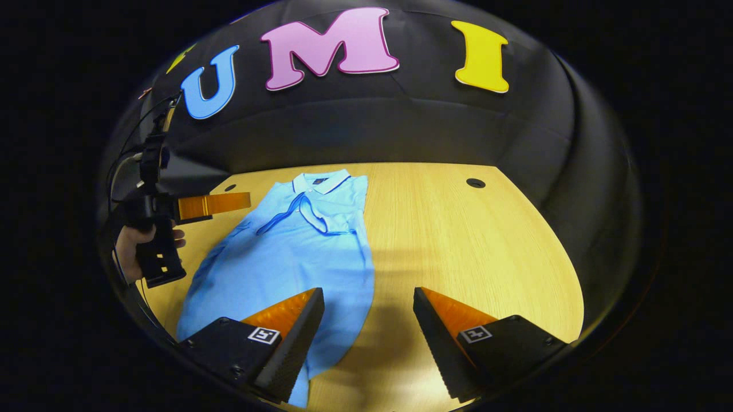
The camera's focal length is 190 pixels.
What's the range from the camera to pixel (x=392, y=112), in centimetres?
42.8
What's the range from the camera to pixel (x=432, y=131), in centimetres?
46.2
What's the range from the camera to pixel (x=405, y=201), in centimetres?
38.9
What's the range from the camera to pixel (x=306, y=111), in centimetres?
43.2
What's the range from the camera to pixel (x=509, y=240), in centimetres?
25.5
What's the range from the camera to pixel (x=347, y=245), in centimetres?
28.7
